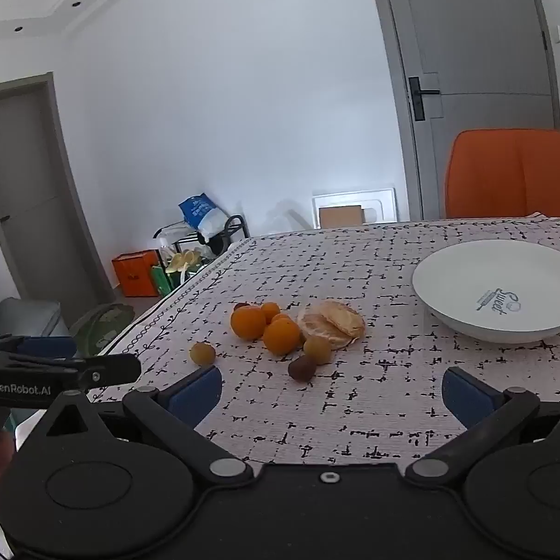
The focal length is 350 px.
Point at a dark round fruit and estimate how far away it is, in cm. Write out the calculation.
Location: (301, 369)
Opposite edges: (293, 378), (313, 358)
Apparent size = √((313 − 293)² + (378 − 358)²) = 28 px
True size ≈ 2.6 cm
Distance from the camera = focal length × true size ÷ apparent size = 350 × 2.6 ÷ 28 = 32.5 cm
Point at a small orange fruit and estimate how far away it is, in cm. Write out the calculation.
Location: (246, 321)
Opposite edges: (248, 306), (248, 340)
Apparent size = 340 − 306 = 34 px
True size ≈ 3.9 cm
Distance from the camera = focal length × true size ÷ apparent size = 350 × 3.9 ÷ 34 = 40.1 cm
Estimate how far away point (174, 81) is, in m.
1.738
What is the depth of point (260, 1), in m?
1.411
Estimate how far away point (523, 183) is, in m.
0.786
